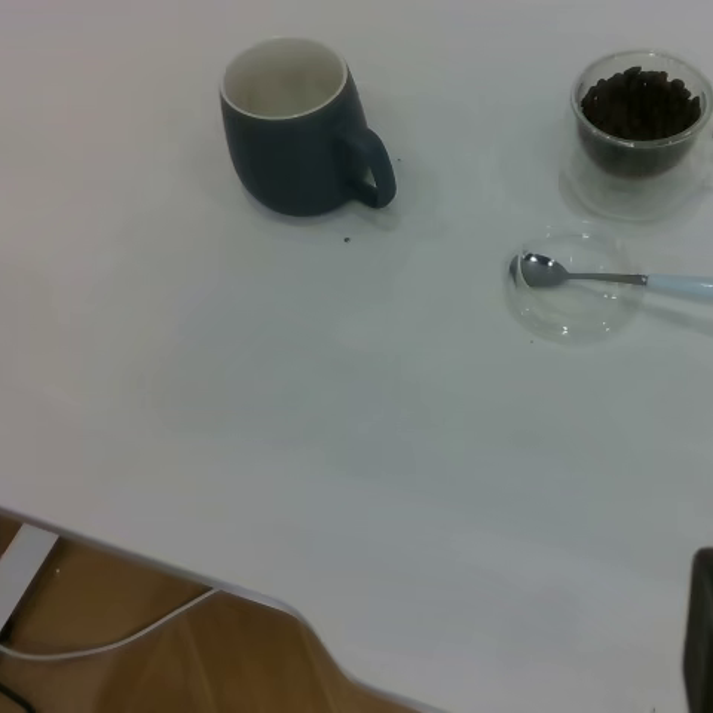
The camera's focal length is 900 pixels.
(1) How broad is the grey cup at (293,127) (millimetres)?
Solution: About 93 mm across.
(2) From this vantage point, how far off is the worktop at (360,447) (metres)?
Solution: Roughly 0.520 m.
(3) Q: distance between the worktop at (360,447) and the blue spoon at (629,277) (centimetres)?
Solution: They're about 20.3 cm apart.
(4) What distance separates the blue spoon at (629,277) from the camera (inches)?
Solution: The camera is 22.6 in from the blue spoon at (629,277).
